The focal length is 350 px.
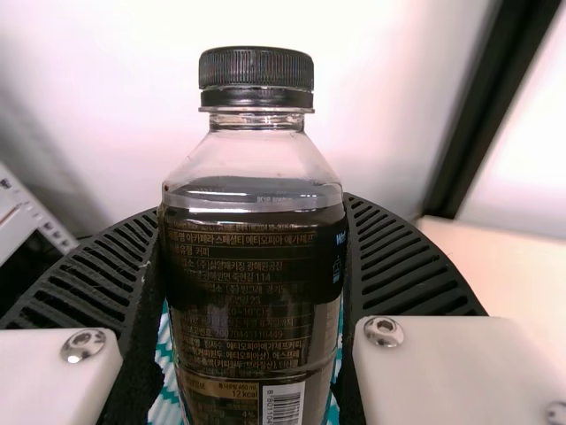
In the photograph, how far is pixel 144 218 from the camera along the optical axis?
4.69 inches

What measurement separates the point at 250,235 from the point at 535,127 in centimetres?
35.2

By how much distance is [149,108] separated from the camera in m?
0.475

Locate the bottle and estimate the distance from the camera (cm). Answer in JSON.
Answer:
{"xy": [252, 292], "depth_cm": 9.5}

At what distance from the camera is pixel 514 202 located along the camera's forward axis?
0.397m

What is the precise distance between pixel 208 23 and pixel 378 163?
24.7 centimetres

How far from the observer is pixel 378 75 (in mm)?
339

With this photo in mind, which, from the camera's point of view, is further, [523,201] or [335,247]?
[523,201]

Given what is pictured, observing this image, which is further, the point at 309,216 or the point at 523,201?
the point at 523,201

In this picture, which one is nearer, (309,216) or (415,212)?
(309,216)

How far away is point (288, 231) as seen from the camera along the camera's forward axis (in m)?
0.093

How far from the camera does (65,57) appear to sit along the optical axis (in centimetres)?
44.9

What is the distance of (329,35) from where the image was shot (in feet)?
1.067

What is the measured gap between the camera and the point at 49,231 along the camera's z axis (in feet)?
2.695

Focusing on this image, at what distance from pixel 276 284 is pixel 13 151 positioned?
0.826m

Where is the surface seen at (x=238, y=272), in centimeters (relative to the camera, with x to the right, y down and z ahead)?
(-1.2, 1.8, 9.4)

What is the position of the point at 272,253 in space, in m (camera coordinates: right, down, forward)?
(-0.003, 0.012, 0.093)

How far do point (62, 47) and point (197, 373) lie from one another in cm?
49.2
